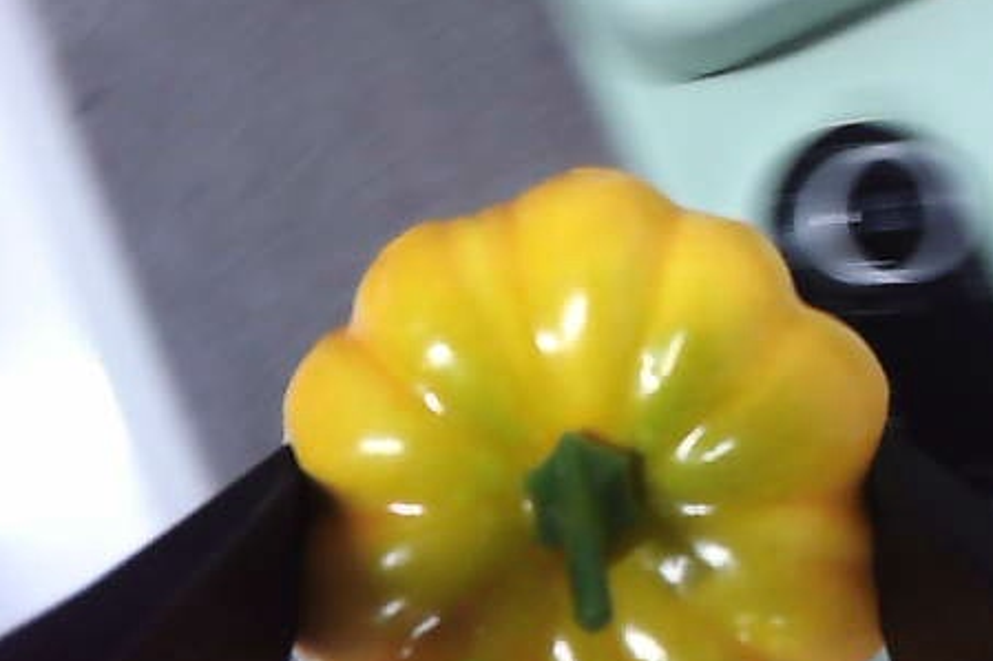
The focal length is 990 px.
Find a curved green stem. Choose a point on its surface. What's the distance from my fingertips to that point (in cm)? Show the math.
Where the fingertips would meet: pixel (589, 470), depth ≈ 12.3 cm
Curved green stem: pixel (587, 498), depth ≈ 10.9 cm
Ahead = object depth - fingertip depth = 10.9 - 12.3 = -1.4 cm
Right of the fingertips ≈ 0.0 cm
Down from the fingertips ≈ 0.0 cm
Distance = √(ahead² + right² + down²) = √((-1.4)² + 0.0² + 0.0²) = 1.4 cm
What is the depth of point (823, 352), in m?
0.119
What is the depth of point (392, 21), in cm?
30.6
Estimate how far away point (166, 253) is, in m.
0.299
